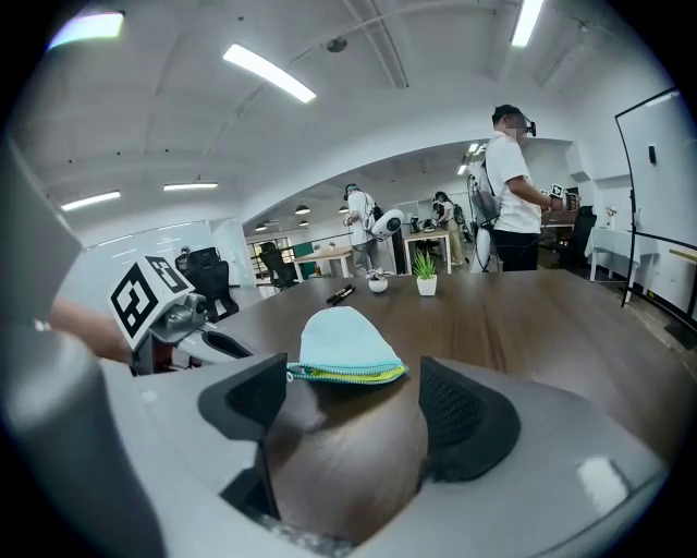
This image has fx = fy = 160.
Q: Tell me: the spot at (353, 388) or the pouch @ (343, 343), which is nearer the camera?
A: the spot at (353, 388)
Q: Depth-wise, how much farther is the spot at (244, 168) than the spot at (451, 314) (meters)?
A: 3.273 m
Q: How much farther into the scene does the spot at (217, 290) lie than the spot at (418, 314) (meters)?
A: 1.035 m
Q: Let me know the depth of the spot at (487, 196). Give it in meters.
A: 0.764 m
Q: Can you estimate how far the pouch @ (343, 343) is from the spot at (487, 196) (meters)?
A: 1.132 m
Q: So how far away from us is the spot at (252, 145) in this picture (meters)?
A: 2.873 m
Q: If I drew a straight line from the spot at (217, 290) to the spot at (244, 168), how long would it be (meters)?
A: 4.162 m
